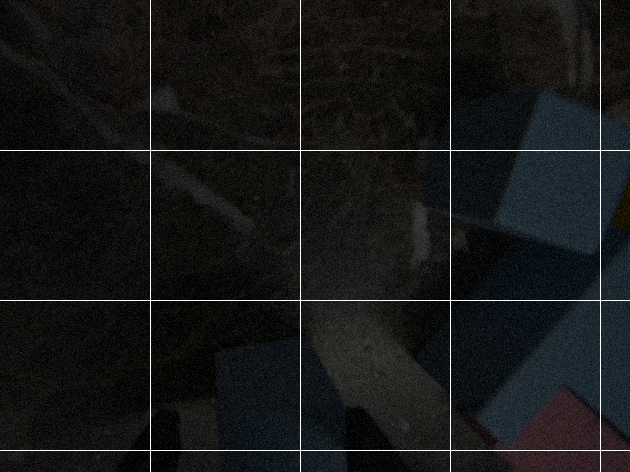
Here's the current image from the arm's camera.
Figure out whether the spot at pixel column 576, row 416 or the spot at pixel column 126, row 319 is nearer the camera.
the spot at pixel column 126, row 319

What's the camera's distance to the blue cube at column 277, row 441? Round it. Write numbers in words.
eight centimetres

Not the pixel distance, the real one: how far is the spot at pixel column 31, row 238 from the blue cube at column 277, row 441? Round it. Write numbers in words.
eight centimetres

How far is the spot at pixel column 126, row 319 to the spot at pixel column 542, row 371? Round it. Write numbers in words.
eleven centimetres

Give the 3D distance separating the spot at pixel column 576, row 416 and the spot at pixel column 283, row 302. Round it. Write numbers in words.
ten centimetres

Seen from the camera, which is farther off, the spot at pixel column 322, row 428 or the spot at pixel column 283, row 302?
the spot at pixel column 283, row 302

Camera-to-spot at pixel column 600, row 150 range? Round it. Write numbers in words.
nine centimetres

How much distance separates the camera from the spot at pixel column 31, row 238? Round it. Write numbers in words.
eight centimetres

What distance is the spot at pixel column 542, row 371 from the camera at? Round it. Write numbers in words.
ten centimetres

